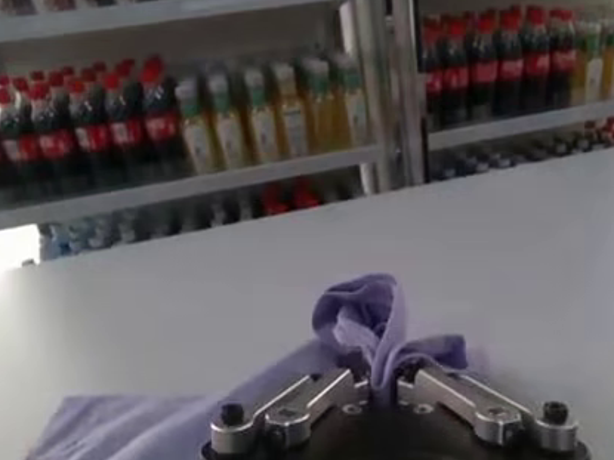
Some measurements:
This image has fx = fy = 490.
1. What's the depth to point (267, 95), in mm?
1104
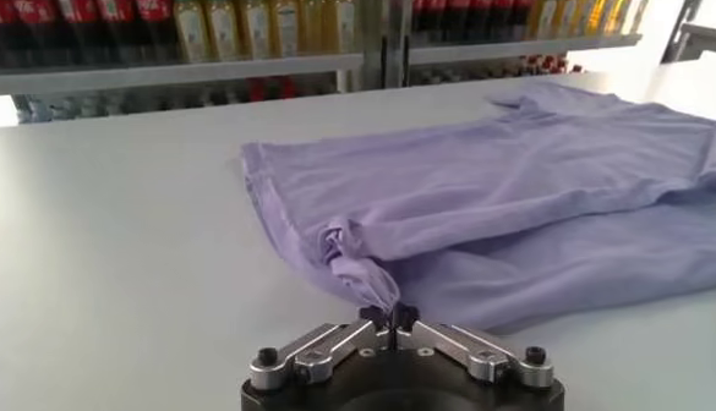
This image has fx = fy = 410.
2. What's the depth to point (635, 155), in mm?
402
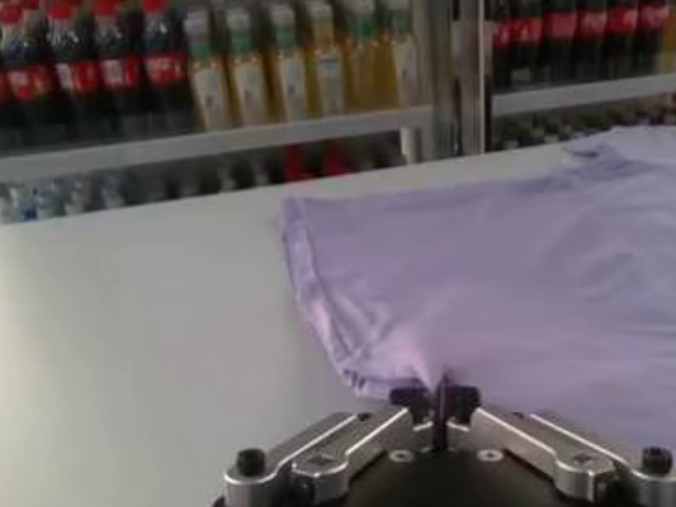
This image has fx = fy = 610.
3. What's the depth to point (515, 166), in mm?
637
